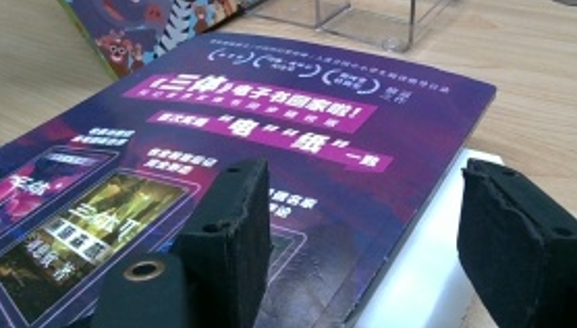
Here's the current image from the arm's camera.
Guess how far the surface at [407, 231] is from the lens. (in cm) 14.7
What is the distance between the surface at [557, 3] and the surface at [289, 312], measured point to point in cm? 37.5
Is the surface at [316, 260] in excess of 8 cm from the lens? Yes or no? yes
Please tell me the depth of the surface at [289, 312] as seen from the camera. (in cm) 12.6
